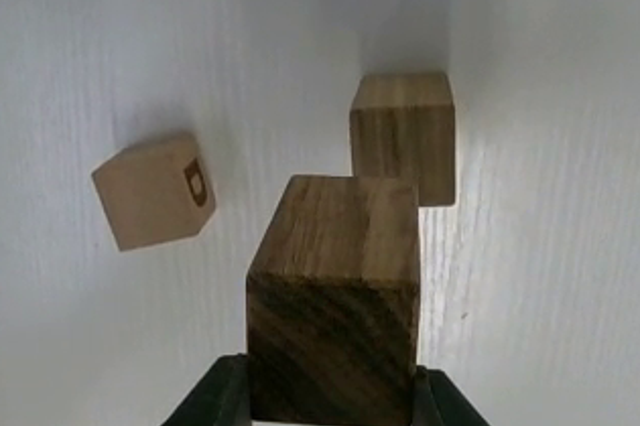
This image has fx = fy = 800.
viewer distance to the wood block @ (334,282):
132 mm.
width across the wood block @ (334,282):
29 mm.
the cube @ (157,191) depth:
270 mm.
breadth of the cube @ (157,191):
39 mm.
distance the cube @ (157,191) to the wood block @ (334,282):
153 mm.
